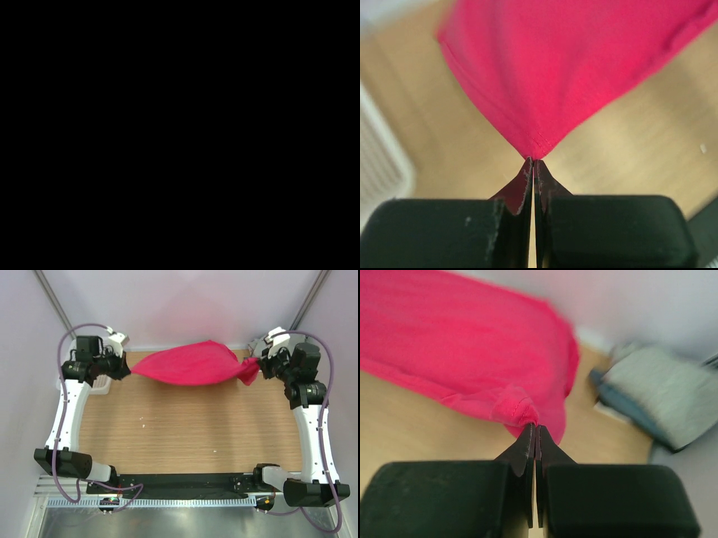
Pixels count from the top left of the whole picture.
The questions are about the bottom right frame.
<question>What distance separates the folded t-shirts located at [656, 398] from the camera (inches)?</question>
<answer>Approx. 17.1 inches.</answer>
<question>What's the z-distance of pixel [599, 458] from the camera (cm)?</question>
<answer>Approx. 51.7 centimeters.</answer>
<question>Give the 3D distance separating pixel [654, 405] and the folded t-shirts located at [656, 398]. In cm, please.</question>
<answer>Approx. 1.6 centimeters.</answer>
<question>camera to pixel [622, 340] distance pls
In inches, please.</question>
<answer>Approx. 23.9 inches.</answer>
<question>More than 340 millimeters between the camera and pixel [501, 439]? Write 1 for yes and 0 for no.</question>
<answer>1</answer>
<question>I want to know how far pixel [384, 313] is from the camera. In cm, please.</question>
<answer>Approx. 43.4 centimeters.</answer>
